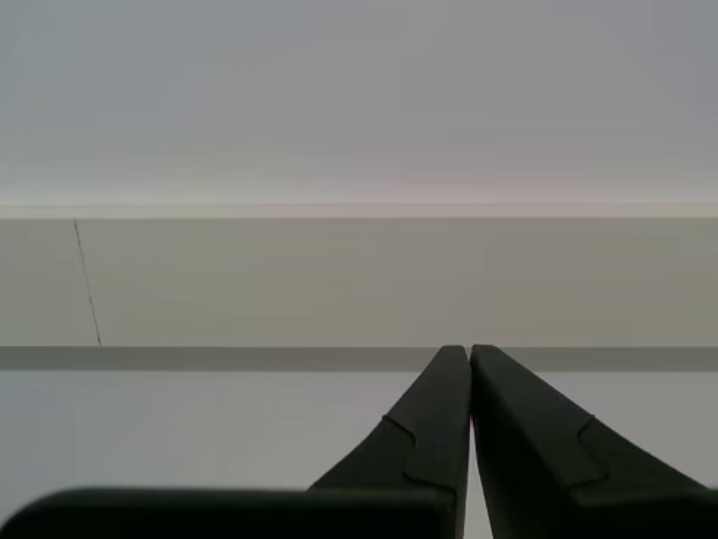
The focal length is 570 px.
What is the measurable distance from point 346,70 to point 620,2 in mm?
184

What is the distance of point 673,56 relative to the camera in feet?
1.204

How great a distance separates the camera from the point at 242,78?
0.389 m

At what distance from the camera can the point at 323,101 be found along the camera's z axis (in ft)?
1.284

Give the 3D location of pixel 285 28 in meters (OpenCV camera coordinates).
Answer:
(-0.047, -0.157, 0.375)

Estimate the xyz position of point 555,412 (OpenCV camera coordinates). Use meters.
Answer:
(0.025, 0.019, 0.072)

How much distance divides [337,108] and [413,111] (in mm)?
52

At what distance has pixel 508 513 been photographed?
75mm

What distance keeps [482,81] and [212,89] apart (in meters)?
0.183

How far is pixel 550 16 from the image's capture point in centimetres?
35.9

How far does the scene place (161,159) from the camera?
1.377 feet

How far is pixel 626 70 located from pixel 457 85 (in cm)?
11.5

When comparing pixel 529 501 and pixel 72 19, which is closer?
pixel 529 501

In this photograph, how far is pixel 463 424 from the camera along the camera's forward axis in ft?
0.230

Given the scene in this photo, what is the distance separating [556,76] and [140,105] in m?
0.285

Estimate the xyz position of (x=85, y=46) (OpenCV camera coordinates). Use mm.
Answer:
(-183, -150, 397)

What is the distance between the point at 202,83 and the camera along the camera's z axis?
1.292 feet

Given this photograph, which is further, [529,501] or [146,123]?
[146,123]

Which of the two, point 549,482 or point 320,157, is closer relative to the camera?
point 549,482

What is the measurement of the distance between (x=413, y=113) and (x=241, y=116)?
0.390ft

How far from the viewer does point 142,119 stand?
1.338ft
